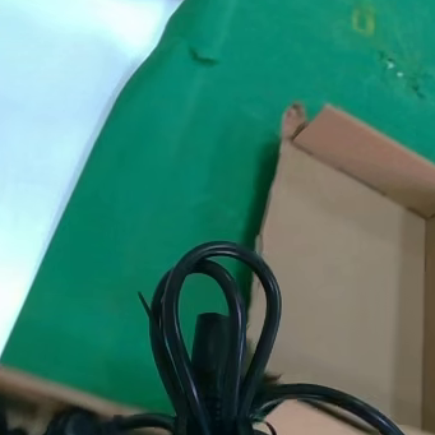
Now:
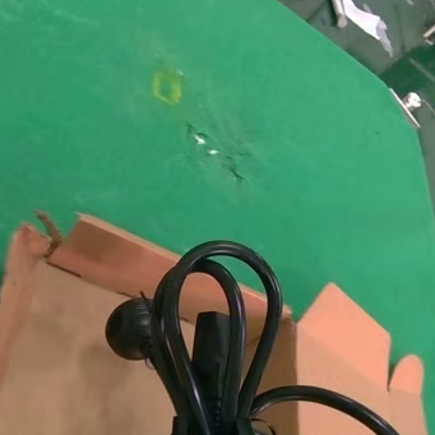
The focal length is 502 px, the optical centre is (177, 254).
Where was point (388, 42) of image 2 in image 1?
out of view
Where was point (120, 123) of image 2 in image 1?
[330, 49]
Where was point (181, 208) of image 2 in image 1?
[377, 116]
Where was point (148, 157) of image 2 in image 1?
[352, 76]
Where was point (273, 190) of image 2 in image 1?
out of view
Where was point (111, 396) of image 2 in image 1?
[335, 236]
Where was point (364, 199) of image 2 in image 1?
out of view
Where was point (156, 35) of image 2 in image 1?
out of view
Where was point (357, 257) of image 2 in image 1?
out of view
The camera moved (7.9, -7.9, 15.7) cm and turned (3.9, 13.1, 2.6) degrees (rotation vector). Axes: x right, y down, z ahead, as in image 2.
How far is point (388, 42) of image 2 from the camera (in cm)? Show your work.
Same point in image 1: out of view, so can't triangulate
Estimated depth ≈ 319.5 cm
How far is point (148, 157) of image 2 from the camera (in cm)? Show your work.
Same point in image 1: (352, 76)
Lens distortion: small
Corrected for the turn = (352, 76) rotated by (-3.9, -13.1, -2.6) degrees = (222, 117)
Parallax in x = 222 - 148 = 74 px
Pixels from centre = 222 - 177 = 45 px
Depth = (focal length * move right - pixels from centre * move ahead) / parallax = (502 * 7.9 - 45 * 15.7) / 74 = (3965.8 - 706.5) / 74 = 3259.3 / 74 = 44.0 cm
